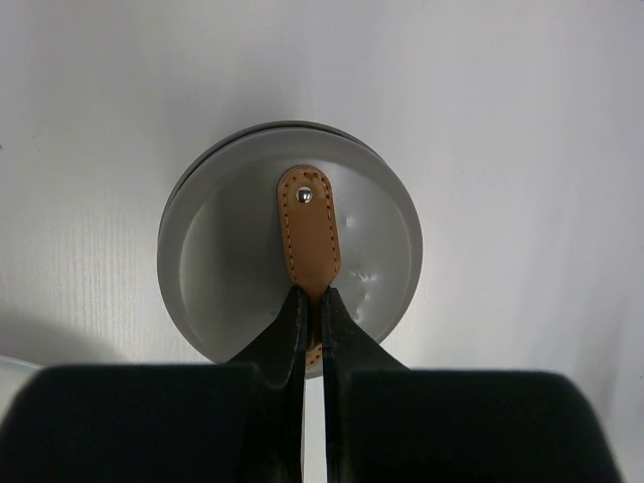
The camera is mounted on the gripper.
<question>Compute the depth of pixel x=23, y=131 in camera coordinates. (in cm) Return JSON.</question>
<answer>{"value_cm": 25.2}</answer>
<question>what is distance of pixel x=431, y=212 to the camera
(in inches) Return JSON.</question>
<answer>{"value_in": 13.8}</answer>
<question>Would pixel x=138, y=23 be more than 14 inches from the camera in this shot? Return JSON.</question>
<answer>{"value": false}</answer>
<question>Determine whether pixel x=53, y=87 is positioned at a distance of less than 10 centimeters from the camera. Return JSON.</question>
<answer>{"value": false}</answer>
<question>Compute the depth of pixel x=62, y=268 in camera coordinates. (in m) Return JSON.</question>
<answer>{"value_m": 0.274}</answer>
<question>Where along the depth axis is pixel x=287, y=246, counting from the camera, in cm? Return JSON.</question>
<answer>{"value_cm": 13.9}</answer>
